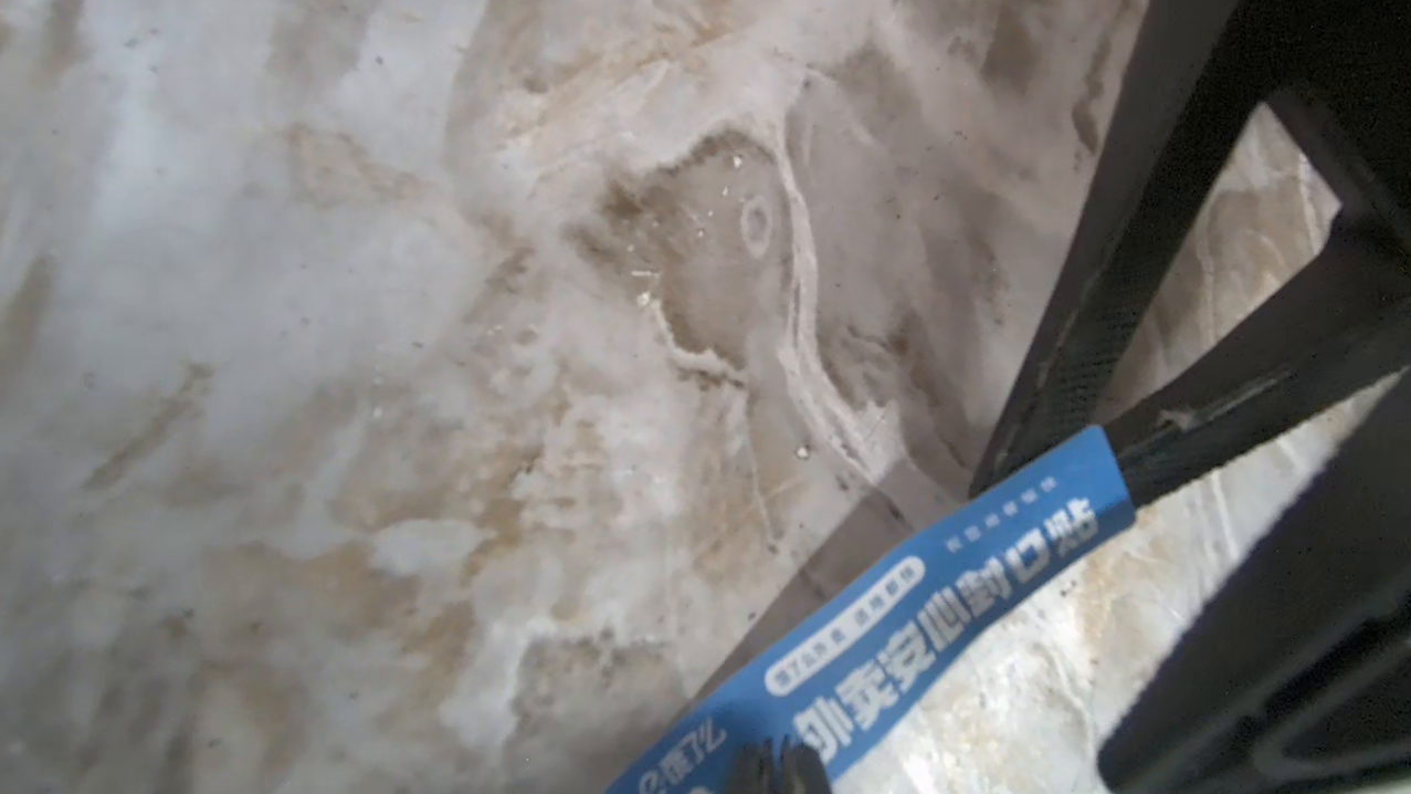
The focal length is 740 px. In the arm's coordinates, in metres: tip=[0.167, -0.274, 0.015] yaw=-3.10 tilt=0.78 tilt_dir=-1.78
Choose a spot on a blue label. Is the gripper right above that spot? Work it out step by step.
Blue label: at (893, 658)
Spot straight below the gripper: (770, 768)
Error right in the picture ≈ 0.015 m
Error up in the picture ≈ 0.013 m
Picture right, in the arm's axes = (cos(yaw), sin(yaw)) = (cos(-3.10), sin(-3.10)) = (-0.999, -0.042)
Picture up, in the arm's axes = (-sin(yaw), cos(yaw)) = (0.042, -0.999)
Move = error right · picture right + error up · picture up = 0.015 · (-0.999, -0.042) + 0.013 · (0.042, -0.999) = (-0.014, -0.014) m
Target = tip + move = (0.167, -0.274) + (-0.014, -0.014) = (0.153, -0.288) m
Distance to move = √((-0.014)² + (-0.014)²) = 0.01980 m
Lined up (within 0.02 m)? 0.01980 < 0.02, so yes
